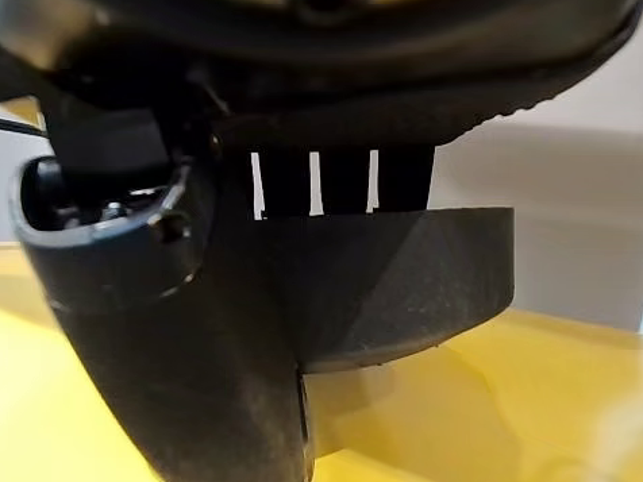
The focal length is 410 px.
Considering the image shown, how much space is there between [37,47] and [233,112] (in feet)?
0.09

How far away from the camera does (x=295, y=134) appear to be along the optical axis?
0.07 m

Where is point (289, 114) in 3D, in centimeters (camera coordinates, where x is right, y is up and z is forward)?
(-0.5, 2.0, 6.4)

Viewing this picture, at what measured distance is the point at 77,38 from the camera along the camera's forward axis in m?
0.05

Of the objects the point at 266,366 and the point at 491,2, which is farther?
the point at 266,366

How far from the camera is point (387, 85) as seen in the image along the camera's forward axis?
6.1 cm

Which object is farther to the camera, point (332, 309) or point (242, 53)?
point (332, 309)

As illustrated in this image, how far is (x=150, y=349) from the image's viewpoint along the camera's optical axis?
0.06 metres

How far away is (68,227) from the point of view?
0.189 ft

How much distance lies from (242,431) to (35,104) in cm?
6.0

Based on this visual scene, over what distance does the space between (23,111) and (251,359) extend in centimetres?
5.4

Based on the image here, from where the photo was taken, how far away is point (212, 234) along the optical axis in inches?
2.43

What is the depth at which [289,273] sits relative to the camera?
78 millimetres

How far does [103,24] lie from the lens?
1.96 inches

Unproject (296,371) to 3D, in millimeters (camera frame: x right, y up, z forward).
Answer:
(-5, -26, 78)

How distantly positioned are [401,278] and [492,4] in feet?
0.16

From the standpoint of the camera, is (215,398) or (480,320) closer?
(215,398)

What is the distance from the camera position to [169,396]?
0.06 metres

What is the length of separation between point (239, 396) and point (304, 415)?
0.76 inches

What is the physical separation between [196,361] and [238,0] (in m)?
0.05

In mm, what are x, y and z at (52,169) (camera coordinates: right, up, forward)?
(-40, 11, 60)
